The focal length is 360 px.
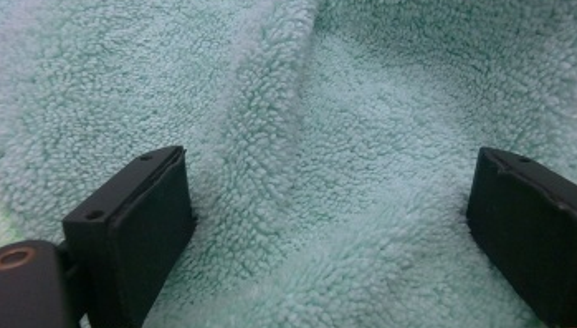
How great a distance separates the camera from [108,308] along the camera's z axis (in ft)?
0.23

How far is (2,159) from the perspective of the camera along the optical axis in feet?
0.40

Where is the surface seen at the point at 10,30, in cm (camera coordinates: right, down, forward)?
(-11.3, -5.4, 15.4)

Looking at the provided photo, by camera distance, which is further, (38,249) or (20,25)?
(20,25)

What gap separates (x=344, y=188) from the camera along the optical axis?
0.369 ft

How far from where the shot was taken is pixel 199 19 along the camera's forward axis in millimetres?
157

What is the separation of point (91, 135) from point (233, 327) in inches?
3.35

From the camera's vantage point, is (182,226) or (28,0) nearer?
(182,226)

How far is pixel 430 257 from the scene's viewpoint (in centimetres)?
9.3

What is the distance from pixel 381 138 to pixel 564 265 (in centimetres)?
6.6

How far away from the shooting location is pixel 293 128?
12.1 cm

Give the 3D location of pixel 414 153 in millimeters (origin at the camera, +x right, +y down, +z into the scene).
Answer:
(42, -4, 117)

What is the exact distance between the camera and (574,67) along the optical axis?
0.10m

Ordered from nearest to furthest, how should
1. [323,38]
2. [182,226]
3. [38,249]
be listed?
[38,249] → [182,226] → [323,38]

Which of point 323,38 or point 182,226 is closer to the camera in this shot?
point 182,226

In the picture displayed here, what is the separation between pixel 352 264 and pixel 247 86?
0.07m

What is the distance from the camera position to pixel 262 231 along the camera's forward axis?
104mm

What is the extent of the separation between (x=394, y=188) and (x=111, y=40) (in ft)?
0.42

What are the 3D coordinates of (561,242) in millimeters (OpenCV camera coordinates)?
(54, 16, 67)

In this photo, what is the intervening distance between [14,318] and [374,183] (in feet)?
0.30

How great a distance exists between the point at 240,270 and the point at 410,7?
10.6cm

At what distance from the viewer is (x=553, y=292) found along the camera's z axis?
69mm

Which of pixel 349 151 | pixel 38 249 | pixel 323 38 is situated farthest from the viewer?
pixel 323 38
